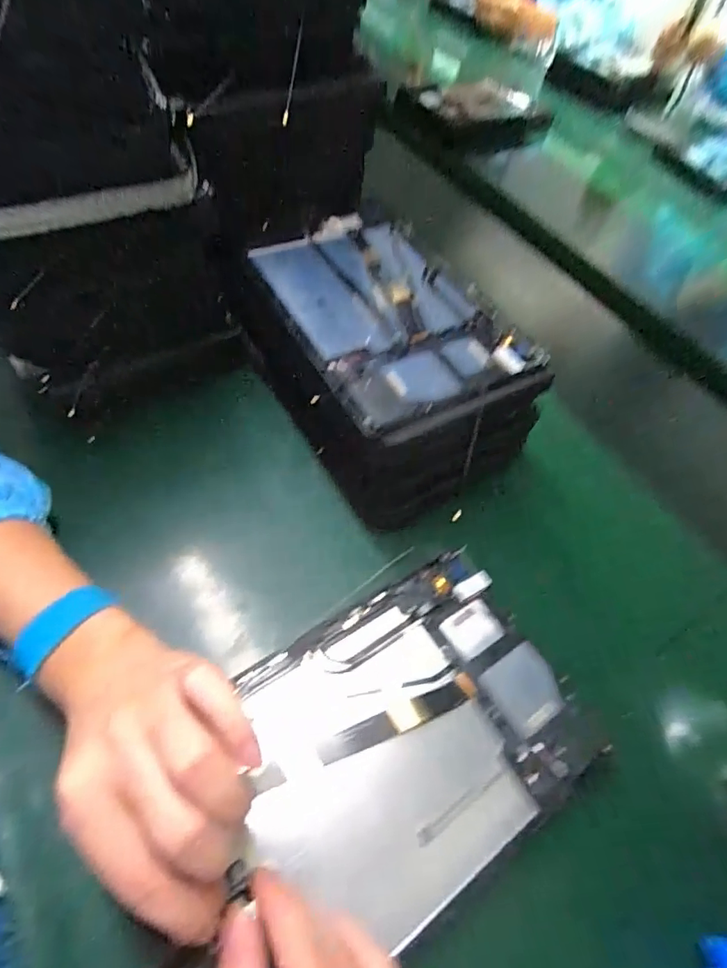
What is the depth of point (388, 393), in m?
0.351
